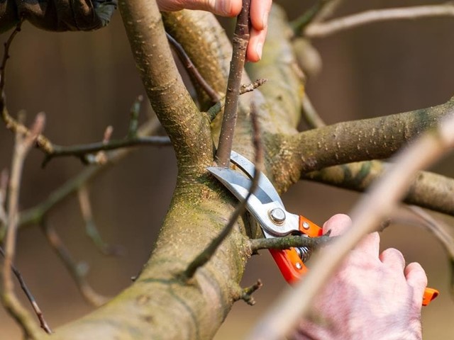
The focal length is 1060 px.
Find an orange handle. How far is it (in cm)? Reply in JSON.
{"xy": [299, 268], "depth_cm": 81.6}
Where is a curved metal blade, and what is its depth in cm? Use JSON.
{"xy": [256, 202], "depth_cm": 83.8}
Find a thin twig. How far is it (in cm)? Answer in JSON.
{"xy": [238, 208], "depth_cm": 64.0}
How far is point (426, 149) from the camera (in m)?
0.53
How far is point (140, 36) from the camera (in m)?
0.74
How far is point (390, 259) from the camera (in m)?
0.87
